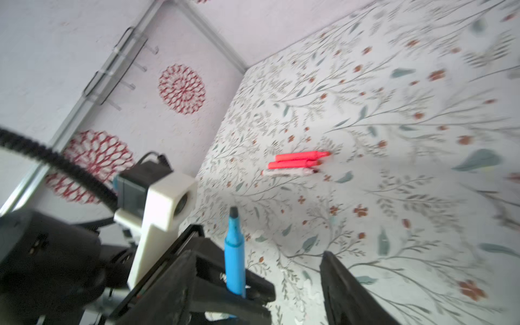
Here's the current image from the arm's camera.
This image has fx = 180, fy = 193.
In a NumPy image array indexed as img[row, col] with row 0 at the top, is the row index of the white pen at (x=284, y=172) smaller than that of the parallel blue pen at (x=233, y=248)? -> yes
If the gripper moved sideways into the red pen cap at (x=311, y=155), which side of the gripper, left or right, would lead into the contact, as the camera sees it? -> right
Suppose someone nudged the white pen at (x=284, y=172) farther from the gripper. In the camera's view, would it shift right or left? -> right
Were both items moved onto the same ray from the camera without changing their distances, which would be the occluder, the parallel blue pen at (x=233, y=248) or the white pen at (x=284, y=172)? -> the parallel blue pen
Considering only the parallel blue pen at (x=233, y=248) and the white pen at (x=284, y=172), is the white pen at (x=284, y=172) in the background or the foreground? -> the background
